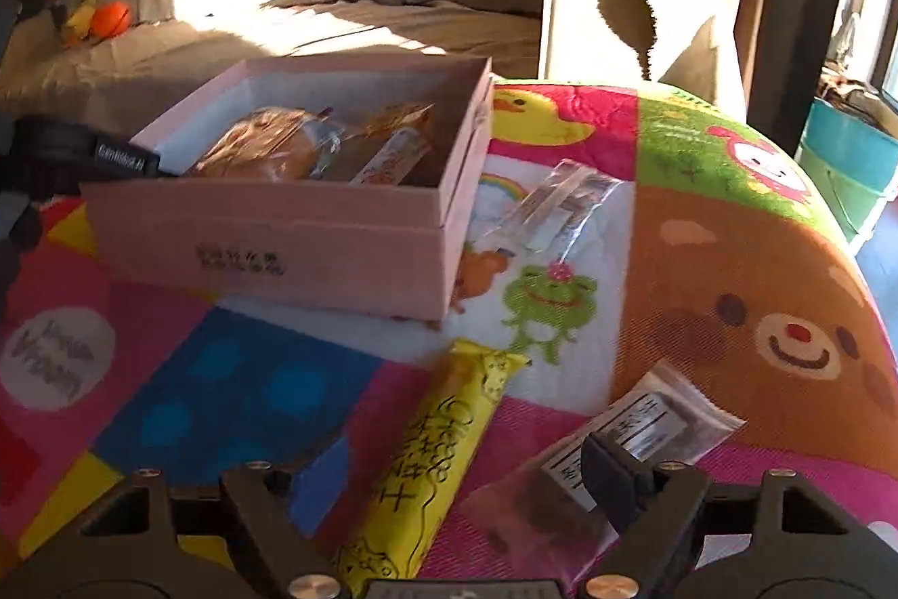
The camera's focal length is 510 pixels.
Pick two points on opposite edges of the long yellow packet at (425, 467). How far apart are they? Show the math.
True size ~ 2.3 cm
Endpoints: (398, 452), (459, 485)
Size in pixels = sqrt((459 - 398)**2 + (485 - 452)**2) = 69 px
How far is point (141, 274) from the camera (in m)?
0.243
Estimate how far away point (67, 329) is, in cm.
21.7
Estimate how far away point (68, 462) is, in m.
0.161
